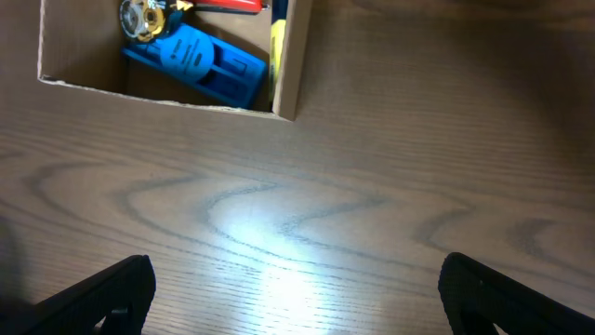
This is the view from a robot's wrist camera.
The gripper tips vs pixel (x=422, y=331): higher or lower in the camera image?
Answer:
higher
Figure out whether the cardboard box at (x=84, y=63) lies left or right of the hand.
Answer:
left
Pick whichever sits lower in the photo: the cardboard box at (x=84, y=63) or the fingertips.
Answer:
the fingertips
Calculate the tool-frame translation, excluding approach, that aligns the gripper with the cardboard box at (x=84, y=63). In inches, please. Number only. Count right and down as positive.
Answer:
[-7.4, -1.7]
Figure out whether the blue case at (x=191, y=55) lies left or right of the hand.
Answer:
left
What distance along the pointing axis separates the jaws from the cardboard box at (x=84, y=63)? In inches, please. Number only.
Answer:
8.1
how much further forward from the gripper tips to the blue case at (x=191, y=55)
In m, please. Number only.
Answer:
0.231
